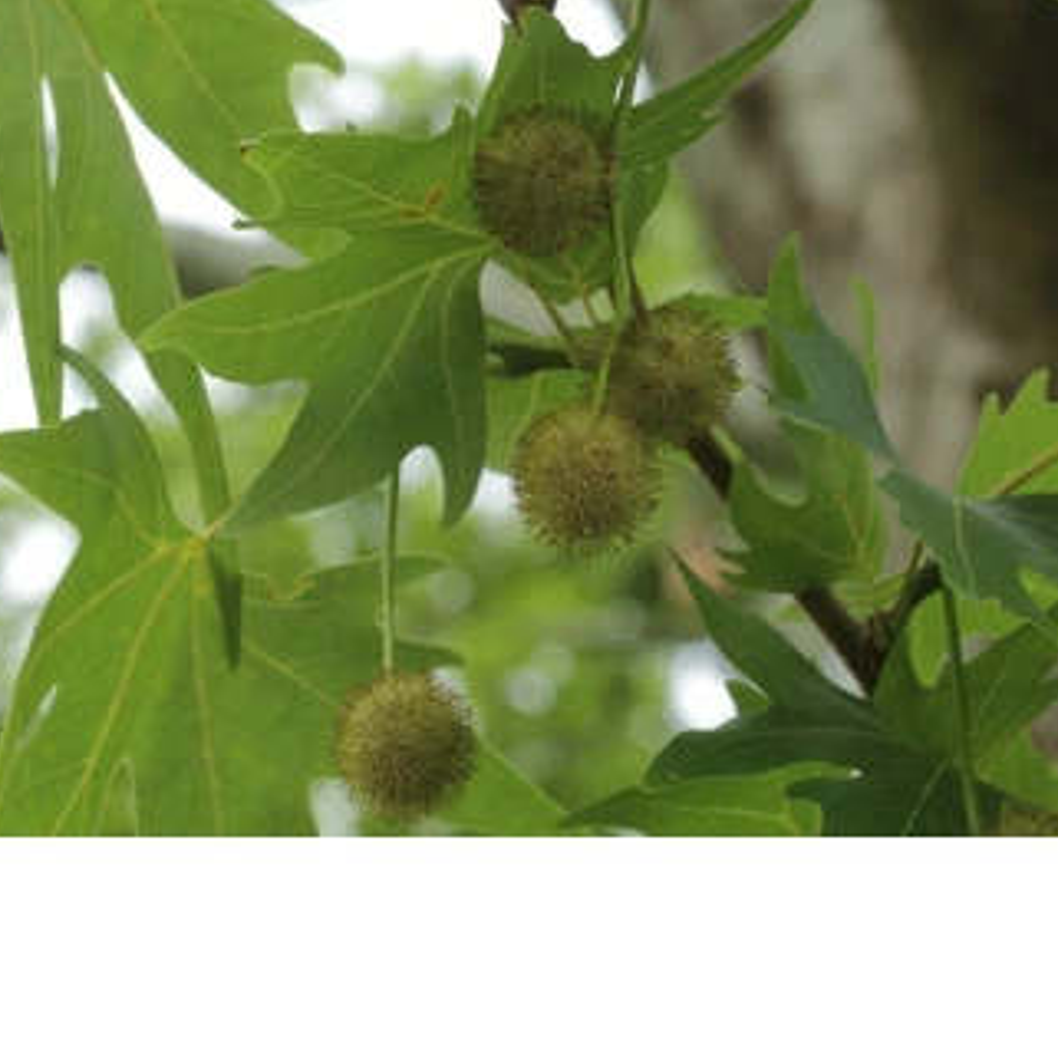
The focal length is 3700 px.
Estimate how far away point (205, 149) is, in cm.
69.4
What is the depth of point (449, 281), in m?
0.60
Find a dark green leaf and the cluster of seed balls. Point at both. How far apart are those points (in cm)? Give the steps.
Dark green leaf: pixel (812, 739), depth ≈ 58.4 cm
Cluster of seed balls: pixel (552, 449), depth ≈ 58.2 cm
Difference in the image plane ≈ 6.2 cm
Depth difference = 58.4 - 58.2 = 0.2 cm
Total distance = sqrt(difference in the image plane^2 + depth difference^2) = sqrt(6.2^2 + 0.2^2) = 6.2 cm
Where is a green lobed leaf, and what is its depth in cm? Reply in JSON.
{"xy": [110, 8], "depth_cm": 69.8}
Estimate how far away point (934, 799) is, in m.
0.59
